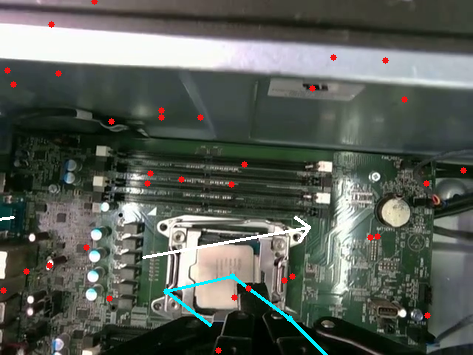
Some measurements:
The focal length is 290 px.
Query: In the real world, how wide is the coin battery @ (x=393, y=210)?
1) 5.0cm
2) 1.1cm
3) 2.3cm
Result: 3
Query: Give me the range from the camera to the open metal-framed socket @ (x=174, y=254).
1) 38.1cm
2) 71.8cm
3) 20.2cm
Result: 3
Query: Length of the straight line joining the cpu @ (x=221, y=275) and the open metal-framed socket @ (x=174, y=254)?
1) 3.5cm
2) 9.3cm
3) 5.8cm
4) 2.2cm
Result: 1
